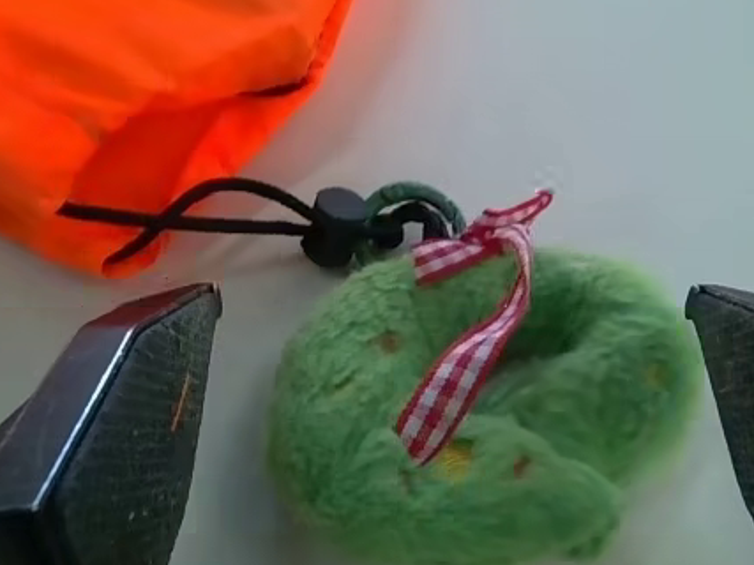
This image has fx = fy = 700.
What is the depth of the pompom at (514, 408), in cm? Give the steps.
Real size ≈ 6.4 cm
Endpoints: (269, 418), (696, 401)
Size in pixels = √((696 − 269)² + (418 − 401)²) = 427 px
Distance = focal length × real size / size in pixels = 700 × 6.4 / 427 = 10.5 cm
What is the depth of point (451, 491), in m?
0.09
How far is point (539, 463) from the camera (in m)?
0.10
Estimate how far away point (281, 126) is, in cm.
15.3
